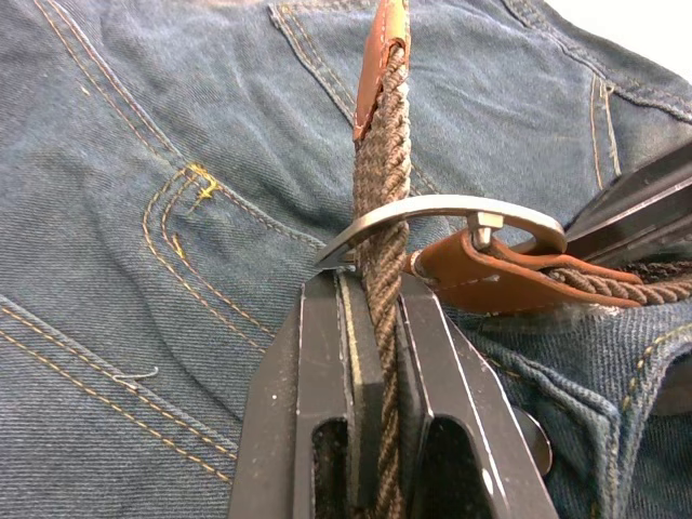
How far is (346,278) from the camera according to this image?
0.079 metres

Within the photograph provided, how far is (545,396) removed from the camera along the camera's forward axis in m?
0.091

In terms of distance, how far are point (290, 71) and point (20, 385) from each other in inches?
6.62

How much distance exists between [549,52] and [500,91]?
0.054 metres

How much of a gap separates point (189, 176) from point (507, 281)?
0.420 feet

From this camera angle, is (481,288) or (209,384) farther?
(209,384)

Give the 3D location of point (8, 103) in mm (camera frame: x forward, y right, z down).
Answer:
(171, -138, -64)

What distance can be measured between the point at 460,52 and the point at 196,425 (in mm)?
225

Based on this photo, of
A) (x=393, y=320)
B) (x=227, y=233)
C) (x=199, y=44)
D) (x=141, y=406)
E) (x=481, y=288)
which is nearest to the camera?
(x=393, y=320)

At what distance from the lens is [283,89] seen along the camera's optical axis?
0.650ft

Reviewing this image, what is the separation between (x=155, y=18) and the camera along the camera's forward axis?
0.209 m

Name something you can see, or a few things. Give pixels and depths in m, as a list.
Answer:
- braided belt (380, 204): 0.077 m

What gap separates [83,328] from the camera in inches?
5.27

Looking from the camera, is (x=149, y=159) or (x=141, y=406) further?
(x=149, y=159)

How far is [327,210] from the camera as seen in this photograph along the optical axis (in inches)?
6.45

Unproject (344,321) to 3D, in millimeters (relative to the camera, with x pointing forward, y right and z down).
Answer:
(69, 0, 11)

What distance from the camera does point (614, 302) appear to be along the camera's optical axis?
0.280 feet

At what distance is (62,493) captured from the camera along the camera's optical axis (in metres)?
0.112
